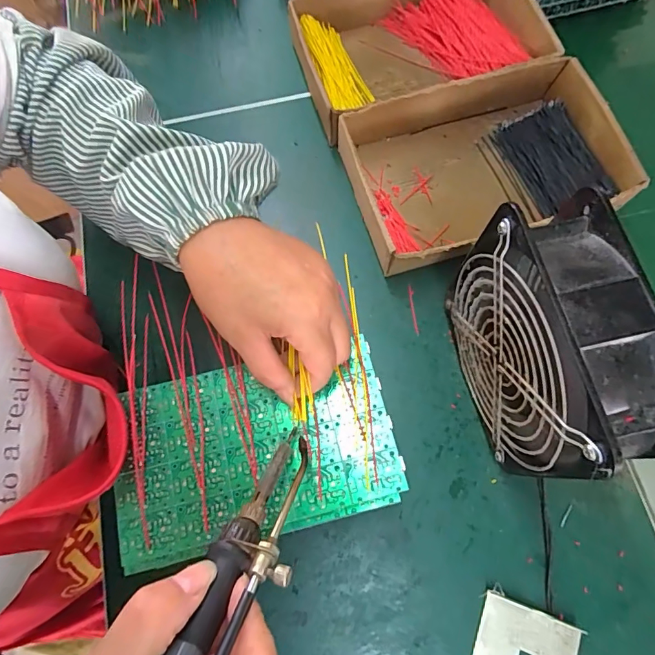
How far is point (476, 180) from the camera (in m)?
0.364
